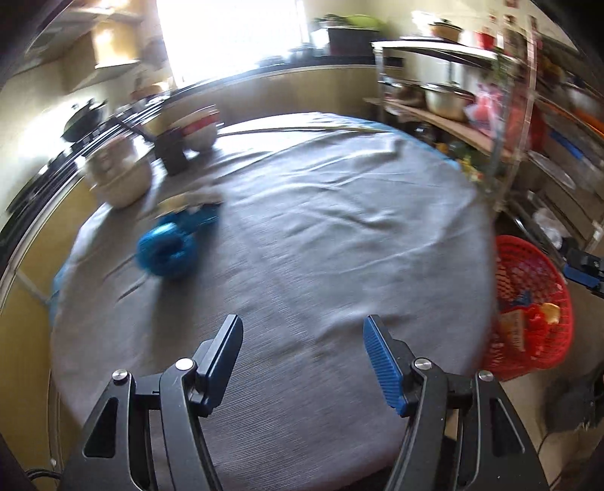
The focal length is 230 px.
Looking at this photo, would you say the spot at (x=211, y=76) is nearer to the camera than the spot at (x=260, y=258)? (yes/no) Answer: no
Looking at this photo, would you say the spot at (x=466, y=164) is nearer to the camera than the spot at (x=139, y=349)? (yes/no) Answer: no
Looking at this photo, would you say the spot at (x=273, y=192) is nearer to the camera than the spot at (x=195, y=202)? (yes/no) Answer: no
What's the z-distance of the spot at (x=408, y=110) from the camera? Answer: 71.2 cm
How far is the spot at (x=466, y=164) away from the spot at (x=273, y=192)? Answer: 72.6 cm
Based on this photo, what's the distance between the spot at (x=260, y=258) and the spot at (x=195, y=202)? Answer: 11.5 cm
